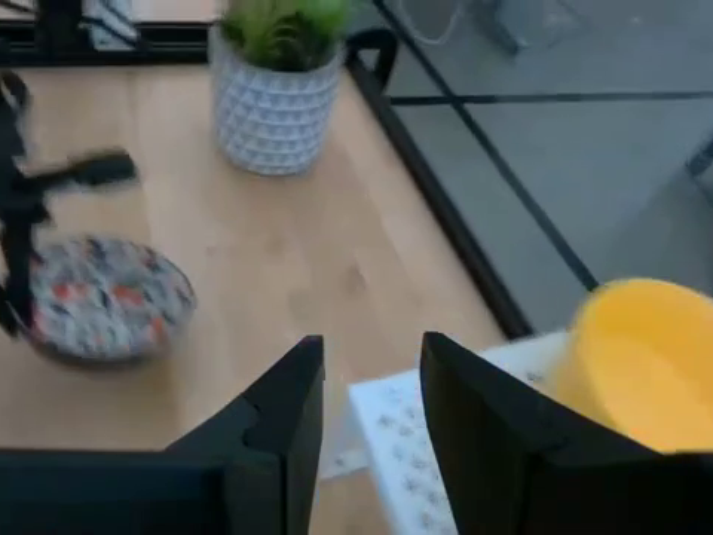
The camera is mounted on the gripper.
How far are the pincers' tips from the yellow bowl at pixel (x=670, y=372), in millimetres? No need to be exact. Just the number.

259

